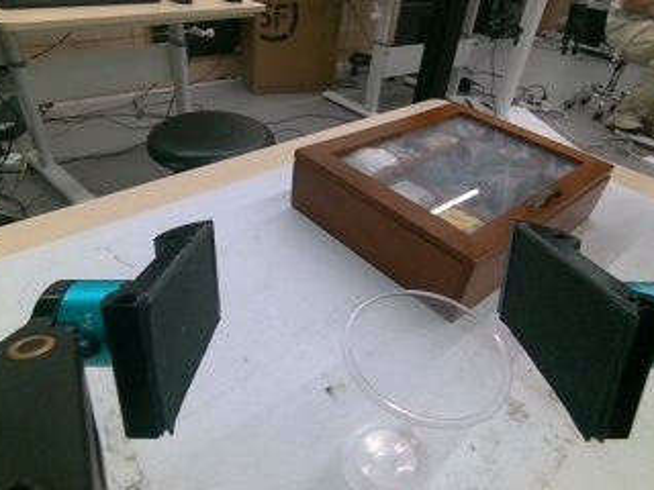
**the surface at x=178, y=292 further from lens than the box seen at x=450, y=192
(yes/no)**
no

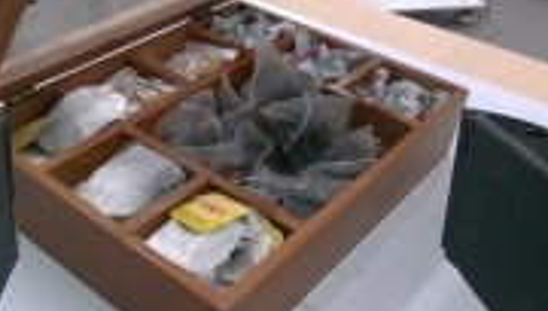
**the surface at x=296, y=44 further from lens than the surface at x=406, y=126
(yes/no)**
yes

